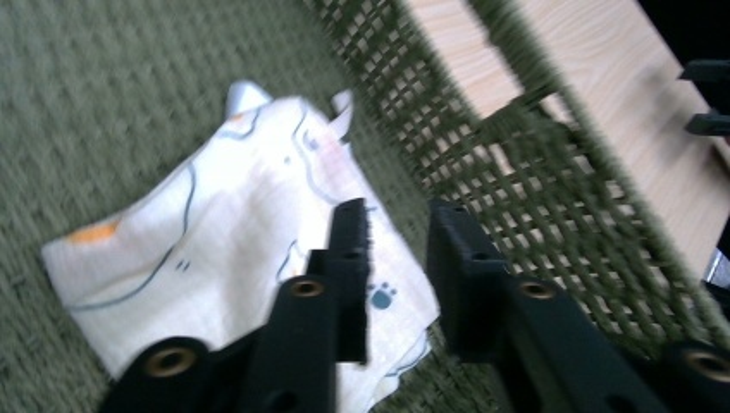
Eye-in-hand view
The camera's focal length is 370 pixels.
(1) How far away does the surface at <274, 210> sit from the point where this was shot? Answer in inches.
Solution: 7.2 inches, roughly.
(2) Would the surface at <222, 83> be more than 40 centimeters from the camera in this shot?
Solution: no
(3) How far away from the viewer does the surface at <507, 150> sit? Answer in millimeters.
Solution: Estimated at 185 millimeters.
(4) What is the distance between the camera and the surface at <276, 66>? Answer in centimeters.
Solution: 23.1 centimeters from the camera.
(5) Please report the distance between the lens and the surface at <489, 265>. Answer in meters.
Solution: Looks like 0.075 meters.
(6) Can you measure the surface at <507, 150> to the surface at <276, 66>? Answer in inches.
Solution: Looks like 5.8 inches.
